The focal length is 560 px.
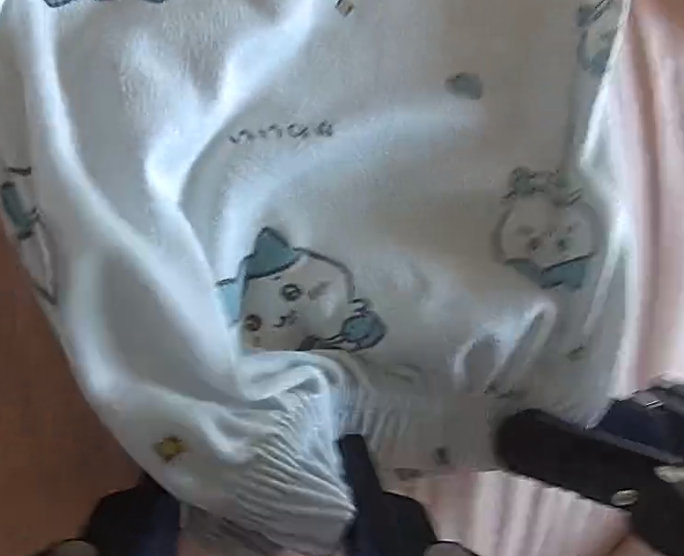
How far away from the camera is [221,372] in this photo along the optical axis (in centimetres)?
10.1

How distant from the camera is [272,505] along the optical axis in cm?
9.7

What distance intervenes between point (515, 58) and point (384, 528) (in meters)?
0.130

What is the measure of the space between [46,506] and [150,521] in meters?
0.067

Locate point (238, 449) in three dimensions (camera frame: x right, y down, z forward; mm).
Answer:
(-18, 31, 98)

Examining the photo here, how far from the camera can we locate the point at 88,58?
0.097 m

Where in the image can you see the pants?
[294, 59]

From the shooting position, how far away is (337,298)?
136 millimetres

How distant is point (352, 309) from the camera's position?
13.7 centimetres

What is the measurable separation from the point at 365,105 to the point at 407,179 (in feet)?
0.072

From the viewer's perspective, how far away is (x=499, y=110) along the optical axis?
150mm

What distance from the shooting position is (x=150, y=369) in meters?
0.100

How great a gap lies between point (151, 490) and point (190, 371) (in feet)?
0.082

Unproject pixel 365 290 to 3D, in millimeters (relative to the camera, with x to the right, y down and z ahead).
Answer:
(6, 3, 137)

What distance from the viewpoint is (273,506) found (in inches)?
3.83
